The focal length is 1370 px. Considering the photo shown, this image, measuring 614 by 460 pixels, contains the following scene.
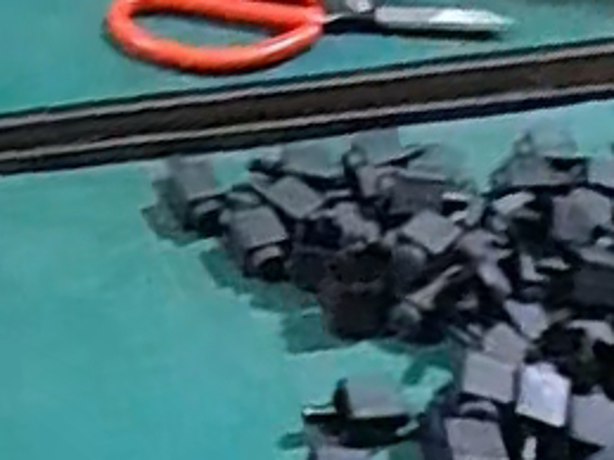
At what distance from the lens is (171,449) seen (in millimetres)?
456

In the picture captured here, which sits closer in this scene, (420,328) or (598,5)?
(420,328)

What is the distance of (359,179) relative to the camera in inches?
20.57

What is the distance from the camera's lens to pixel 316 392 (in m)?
0.475

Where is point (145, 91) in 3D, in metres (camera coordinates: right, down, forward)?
(-0.067, -0.057, 0.564)

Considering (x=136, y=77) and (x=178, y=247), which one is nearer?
(x=178, y=247)

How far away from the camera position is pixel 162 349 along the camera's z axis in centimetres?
48.3

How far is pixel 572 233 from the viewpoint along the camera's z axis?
500 millimetres

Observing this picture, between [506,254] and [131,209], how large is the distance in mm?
140

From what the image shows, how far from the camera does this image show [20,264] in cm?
49.3

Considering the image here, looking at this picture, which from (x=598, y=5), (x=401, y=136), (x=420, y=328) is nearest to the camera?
(x=420, y=328)

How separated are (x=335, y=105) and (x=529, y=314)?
0.419 feet

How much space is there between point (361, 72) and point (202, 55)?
0.221ft

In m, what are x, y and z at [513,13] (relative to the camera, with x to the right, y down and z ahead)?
(0.092, -0.097, 0.614)

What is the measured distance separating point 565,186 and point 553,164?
0.012 metres

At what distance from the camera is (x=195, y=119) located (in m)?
0.549

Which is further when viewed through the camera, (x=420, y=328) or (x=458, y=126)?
(x=458, y=126)

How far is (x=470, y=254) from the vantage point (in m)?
0.489

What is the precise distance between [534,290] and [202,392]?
12.4 centimetres

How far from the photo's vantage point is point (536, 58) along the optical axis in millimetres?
597

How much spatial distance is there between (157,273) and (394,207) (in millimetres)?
91

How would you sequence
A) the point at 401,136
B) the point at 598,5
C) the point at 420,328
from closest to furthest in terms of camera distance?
the point at 420,328
the point at 401,136
the point at 598,5

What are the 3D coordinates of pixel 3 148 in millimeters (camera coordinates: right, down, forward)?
(-116, -31, 519)
